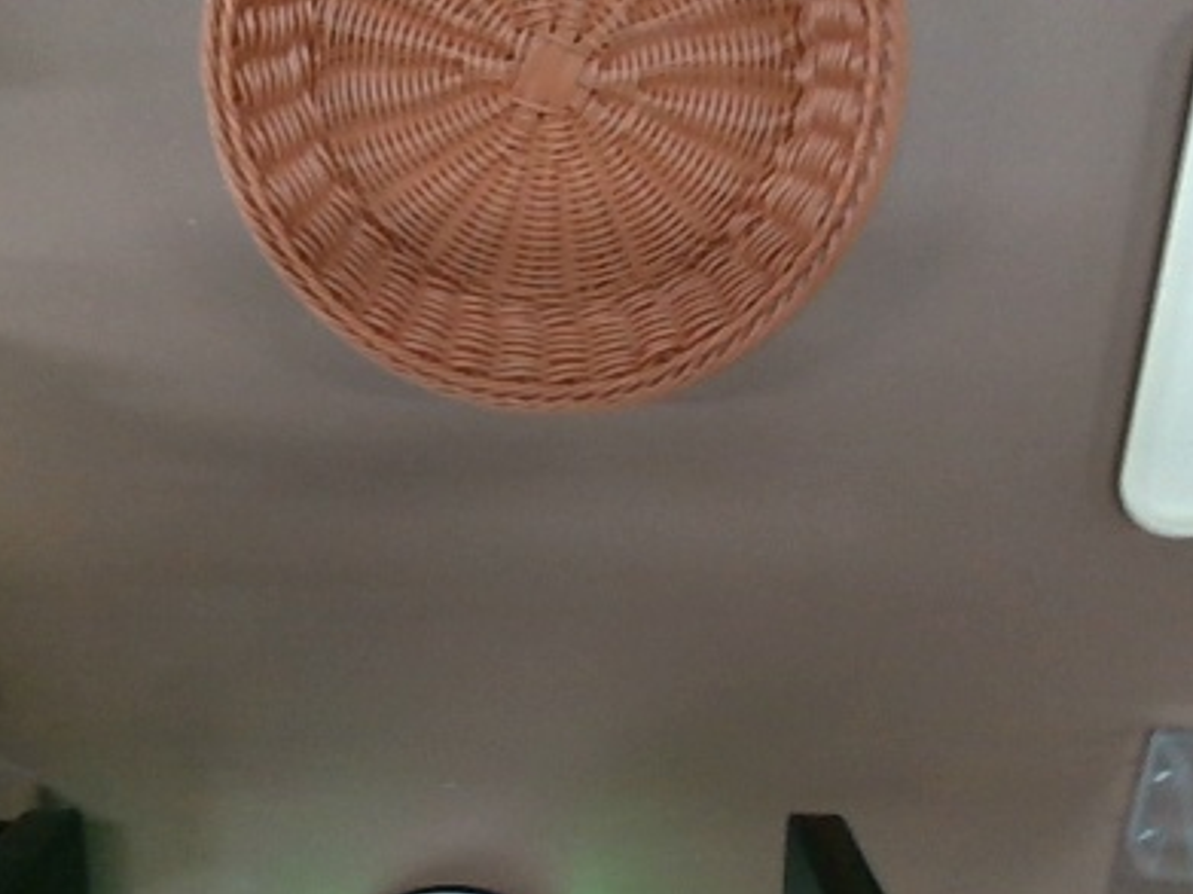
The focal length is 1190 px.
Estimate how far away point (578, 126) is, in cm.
54.1
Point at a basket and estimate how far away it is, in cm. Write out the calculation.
Pixel: (556, 56)
Edges: (202, 56), (904, 56)
Size in the image = 904 - 202 = 702 px
Real size ≈ 29.0 cm
Depth = focal length × real size / size in the image = 1190 × 29.0 / 702 = 49.2 cm
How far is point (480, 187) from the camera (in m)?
0.556
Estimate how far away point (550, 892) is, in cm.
73.6
